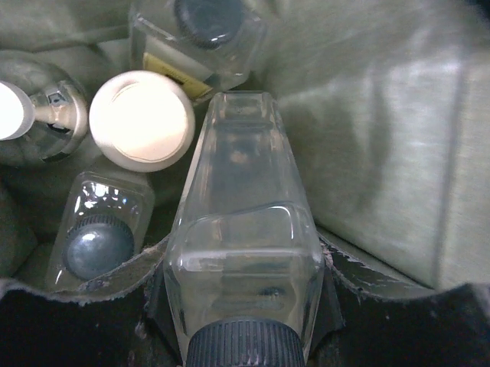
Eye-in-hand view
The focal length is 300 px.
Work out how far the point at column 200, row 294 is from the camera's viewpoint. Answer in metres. The point at column 200, row 294 is at a depth of 0.086 m.
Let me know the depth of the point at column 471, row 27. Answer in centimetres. Looking through the camera, the point at column 471, row 27 is about 11.0 cm away.
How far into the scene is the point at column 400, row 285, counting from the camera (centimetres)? From where the picture was taken, the point at column 400, row 285 is about 6.8 cm away.
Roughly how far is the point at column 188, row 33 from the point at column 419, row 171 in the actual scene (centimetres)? Between the point at column 188, row 33 and the point at column 419, row 171, the distance is 12.8 cm.
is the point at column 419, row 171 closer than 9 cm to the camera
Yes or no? no
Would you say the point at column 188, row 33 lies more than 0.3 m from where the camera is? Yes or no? no
